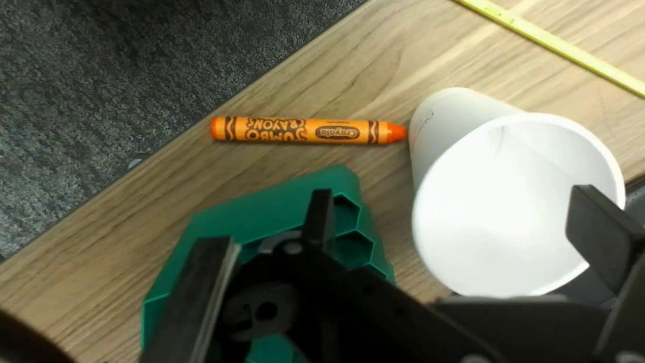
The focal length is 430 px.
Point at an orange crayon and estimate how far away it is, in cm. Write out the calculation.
Pixel: (304, 131)
Edges: (209, 128), (406, 134)
Size in the image = √((406 - 209)² + (134 - 128)²) = 197 px
Physical size ≈ 12.1 cm
Distance = focal length × physical size / size in the image = 430 × 12.1 / 197 = 26.4 cm
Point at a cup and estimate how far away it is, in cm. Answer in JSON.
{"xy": [449, 123], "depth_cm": 20.7}
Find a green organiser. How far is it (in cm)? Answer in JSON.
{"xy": [275, 202], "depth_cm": 27.2}
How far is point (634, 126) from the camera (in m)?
0.31
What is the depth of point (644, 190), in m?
0.32
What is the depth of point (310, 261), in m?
0.11
